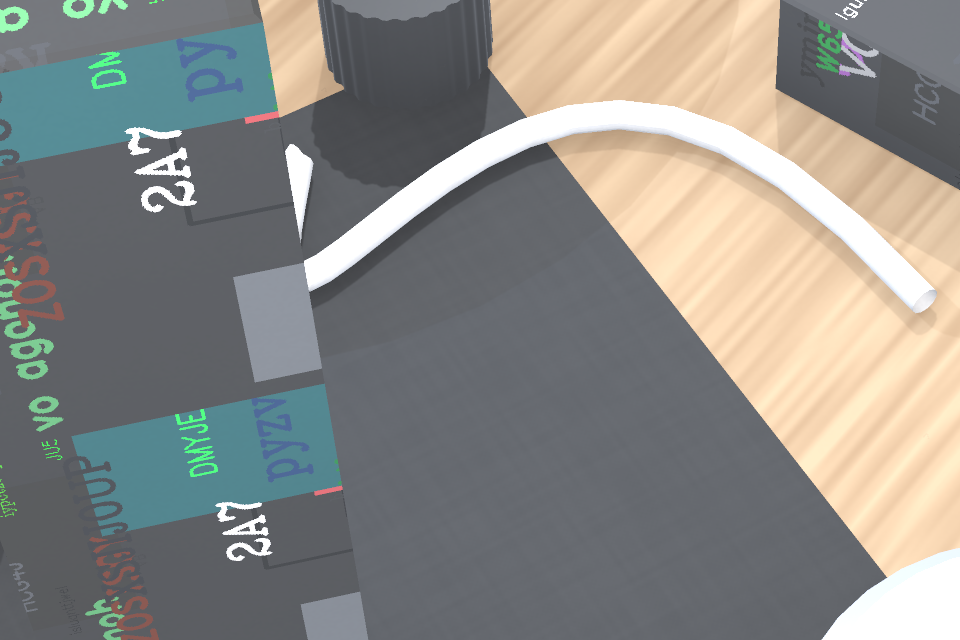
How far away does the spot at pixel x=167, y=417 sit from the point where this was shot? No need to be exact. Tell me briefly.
The distance from the camera to the spot at pixel x=167, y=417 is 34 cm.

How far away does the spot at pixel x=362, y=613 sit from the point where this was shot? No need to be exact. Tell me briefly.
The distance from the camera to the spot at pixel x=362, y=613 is 38 cm.

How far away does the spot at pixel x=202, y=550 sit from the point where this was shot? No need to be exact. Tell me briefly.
The distance from the camera to the spot at pixel x=202, y=550 is 36 cm.

